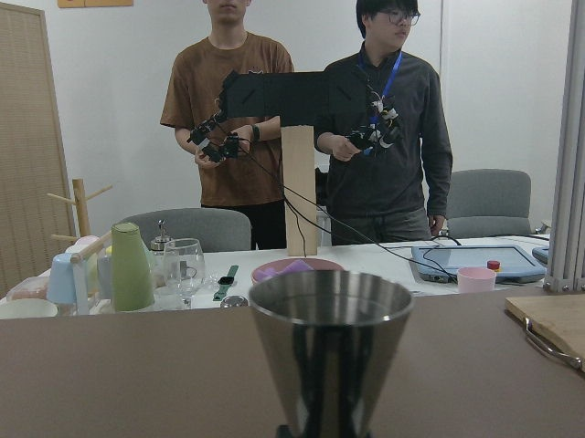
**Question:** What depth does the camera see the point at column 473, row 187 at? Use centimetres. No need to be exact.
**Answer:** 222 centimetres.

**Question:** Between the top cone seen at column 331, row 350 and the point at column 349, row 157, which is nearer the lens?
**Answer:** The top cone seen at column 331, row 350.

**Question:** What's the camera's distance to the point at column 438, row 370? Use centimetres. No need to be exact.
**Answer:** 50 centimetres.

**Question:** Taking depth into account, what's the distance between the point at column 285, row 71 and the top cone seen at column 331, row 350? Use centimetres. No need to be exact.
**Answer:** 161 centimetres.

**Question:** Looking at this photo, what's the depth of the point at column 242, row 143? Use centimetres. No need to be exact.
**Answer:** 152 centimetres.

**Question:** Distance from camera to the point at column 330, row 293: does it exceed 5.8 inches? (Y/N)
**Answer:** Y.

